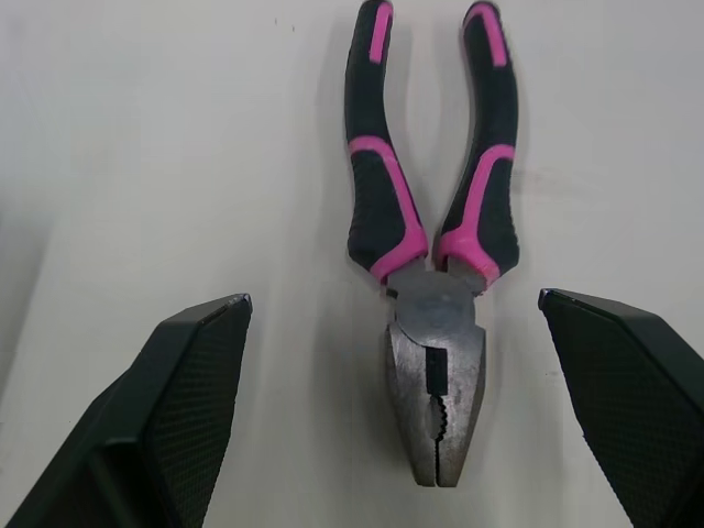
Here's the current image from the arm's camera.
* **direct distance the pliers seen at 430,320–point 552,178:** 2.6 inches
* **point 524,127 vs point 340,490 depth delta:** 1.4 inches
* **proximity winner point 473,21 vs the pliers seen at 430,320:** The pliers seen at 430,320
